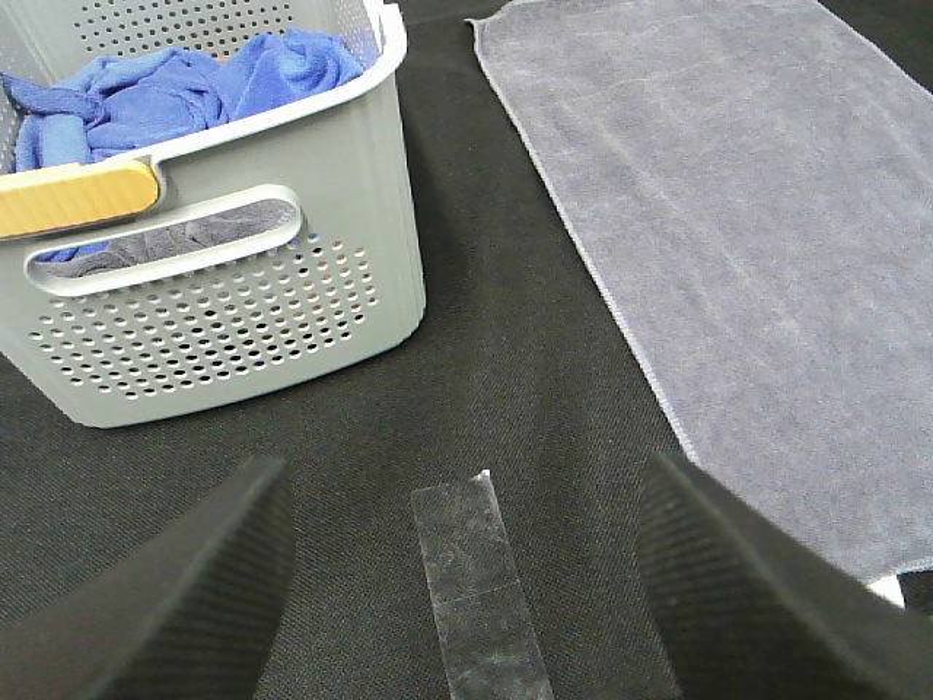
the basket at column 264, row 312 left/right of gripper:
left
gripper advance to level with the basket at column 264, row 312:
10.2 in
